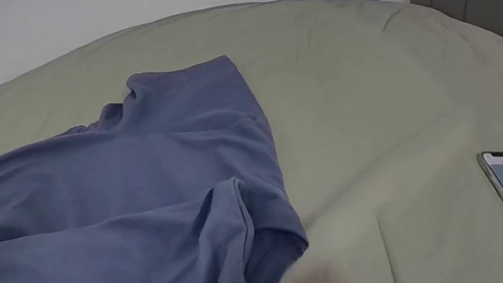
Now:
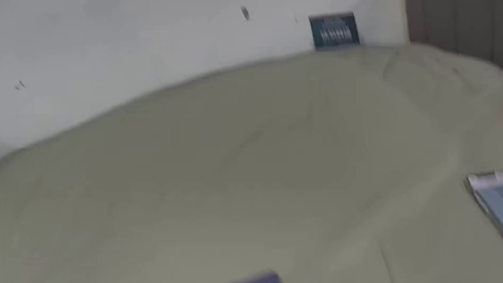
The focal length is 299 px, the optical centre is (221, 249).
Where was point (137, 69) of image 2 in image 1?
[108, 8]
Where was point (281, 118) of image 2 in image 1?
[263, 61]
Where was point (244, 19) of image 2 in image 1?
out of view
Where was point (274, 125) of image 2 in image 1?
[254, 67]
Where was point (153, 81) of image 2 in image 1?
[125, 20]
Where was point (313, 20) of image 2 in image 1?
out of view
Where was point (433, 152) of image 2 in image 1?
[441, 117]
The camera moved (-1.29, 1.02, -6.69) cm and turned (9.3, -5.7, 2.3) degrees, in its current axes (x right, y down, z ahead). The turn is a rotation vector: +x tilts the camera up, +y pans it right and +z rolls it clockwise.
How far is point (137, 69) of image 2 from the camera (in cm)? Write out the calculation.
Same point in image 1: (108, 8)
Lens distortion: too large to triangulate
Depth by eye: about 98.7 cm
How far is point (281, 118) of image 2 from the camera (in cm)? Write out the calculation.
Same point in image 1: (263, 61)
Lens distortion: too large to triangulate
Depth by eye: about 50.3 cm
